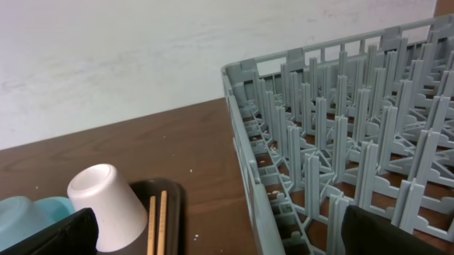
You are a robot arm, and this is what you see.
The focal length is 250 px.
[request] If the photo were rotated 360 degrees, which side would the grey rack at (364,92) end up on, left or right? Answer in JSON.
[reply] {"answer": "right"}
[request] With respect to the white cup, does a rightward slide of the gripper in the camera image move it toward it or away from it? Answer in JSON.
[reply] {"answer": "away from it"}
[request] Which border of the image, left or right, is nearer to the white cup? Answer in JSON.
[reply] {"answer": "left"}
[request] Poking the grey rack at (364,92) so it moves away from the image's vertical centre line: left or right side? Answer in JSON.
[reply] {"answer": "left"}
